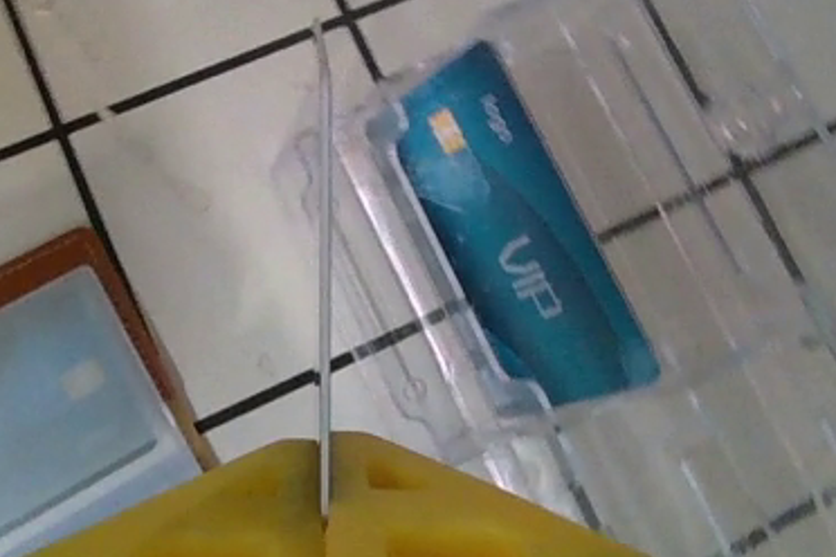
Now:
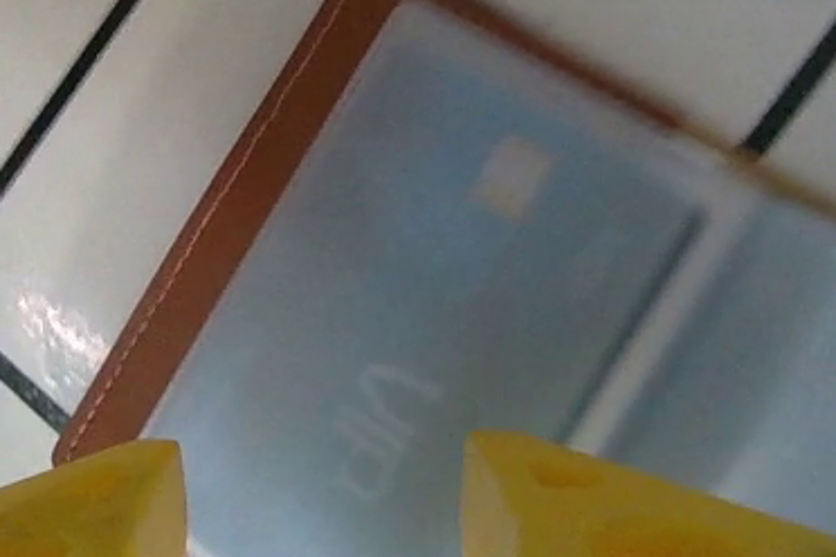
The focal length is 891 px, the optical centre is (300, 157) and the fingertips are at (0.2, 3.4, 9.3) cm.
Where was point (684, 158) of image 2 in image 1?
[164, 413]
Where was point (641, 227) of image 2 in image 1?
[125, 434]
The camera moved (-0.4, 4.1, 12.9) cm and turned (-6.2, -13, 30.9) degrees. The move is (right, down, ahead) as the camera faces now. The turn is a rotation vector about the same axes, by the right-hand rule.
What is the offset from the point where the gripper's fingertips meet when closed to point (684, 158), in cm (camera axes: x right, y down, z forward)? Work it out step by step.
Match in image 1: (164, 413)
Lens distortion: small
With the camera's turn undone = (164, 413) rotated by (6.2, 13, -30.9) degrees = (482, 297)
Disparity in x = 482 - 684 = -202 px
Pixels from centre = 482 - 300 = 182 px
Depth = (focal length * move right - pixels from centre * move ahead) / disparity = (891 * (-0.4) - 182 * 12.9) / (-202) = (-356.4 - 2347.8) / (-202) = -2704.2 / (-202) = 13.4 cm
Right of the camera = (x - centre x) * depth / focal length = (684 - 300) * 13.4 / 891 = 5.8 cm
Down from the camera = (y - centre y) * depth / focal length = (158 - 157) * 13.4 / 891 = 0.0 cm
From the fingertips = (right, down, depth) - fingertips = (5.8, 0.0, 13.4) - (0.2, 3.4, 9.3) = (5.6, -3.4, 4.1) cm
Between the fingers? no
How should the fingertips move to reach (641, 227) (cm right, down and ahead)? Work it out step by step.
Match in image 1: (125, 434)
Lens distortion: small
With the camera's turn undone = (125, 434) rotated by (6.2, 13, -30.9) degrees = (459, 331)
Disparity in x = 459 - 641 = -182 px
Pixels from centre = 459 - 300 = 159 px
Depth = (focal length * move right - pixels from centre * move ahead) / disparity = (891 * (-0.4) - 159 * 12.9) / (-182) = (-356.4 - 2051.1) / (-182) = -2407.5 / (-182) = 13.2 cm
Right of the camera = (x - centre x) * depth / focal length = (641 - 300) * 13.2 / 891 = 5.1 cm
Down from the camera = (y - centre y) * depth / focal length = (227 - 157) * 13.2 / 891 = 1.0 cm
From the fingertips = (right, down, depth) - fingertips = (5.1, 1.0, 13.2) - (0.2, 3.4, 9.3) = (4.9, -2.4, 3.9) cm
Between the fingers? no
